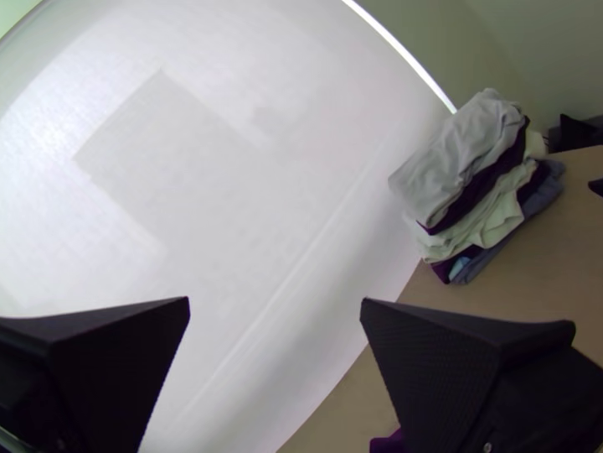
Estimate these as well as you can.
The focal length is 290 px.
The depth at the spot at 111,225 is 47.1 cm.
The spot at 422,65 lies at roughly 78.4 cm from the camera.
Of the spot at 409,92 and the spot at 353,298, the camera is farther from the spot at 409,92.
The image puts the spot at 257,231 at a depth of 57.4 cm.
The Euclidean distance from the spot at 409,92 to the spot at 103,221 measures 86.3 cm.
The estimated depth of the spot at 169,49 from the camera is 51.7 cm.
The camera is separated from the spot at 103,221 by 46.5 cm.
